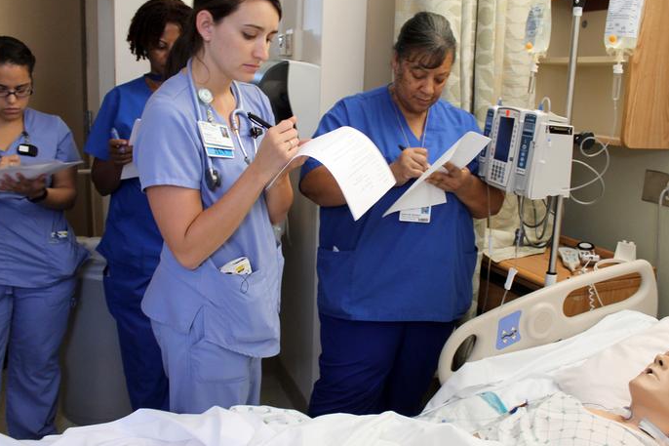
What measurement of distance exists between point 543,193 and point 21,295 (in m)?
1.67

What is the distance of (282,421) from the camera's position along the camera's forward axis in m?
1.38

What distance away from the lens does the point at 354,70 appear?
7.97 ft

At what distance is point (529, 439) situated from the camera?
1.31m

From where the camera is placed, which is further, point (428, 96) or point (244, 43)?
point (428, 96)

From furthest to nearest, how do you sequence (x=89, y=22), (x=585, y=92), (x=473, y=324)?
(x=89, y=22)
(x=585, y=92)
(x=473, y=324)

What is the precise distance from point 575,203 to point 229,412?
6.08 ft

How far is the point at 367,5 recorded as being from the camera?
2.41 meters

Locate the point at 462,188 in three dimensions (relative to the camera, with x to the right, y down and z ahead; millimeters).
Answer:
(367, -97, 1831)

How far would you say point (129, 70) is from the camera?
2.66 metres

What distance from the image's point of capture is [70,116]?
142 inches

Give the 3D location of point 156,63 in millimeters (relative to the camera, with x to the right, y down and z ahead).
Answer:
(-564, -504, 2059)

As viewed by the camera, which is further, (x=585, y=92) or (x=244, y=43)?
(x=585, y=92)

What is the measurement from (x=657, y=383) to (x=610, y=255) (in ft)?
3.35

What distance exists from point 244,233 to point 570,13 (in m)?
1.81

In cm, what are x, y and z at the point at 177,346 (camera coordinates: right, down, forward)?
(-35, 28, 144)

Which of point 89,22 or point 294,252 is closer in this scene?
point 294,252

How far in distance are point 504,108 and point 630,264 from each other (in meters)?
0.61

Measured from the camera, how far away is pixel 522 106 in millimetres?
2346

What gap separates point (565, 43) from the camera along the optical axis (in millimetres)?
2600

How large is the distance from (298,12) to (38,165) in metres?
1.19

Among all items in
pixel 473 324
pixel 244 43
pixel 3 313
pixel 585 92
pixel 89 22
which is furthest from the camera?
pixel 89 22

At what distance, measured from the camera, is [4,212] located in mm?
2054
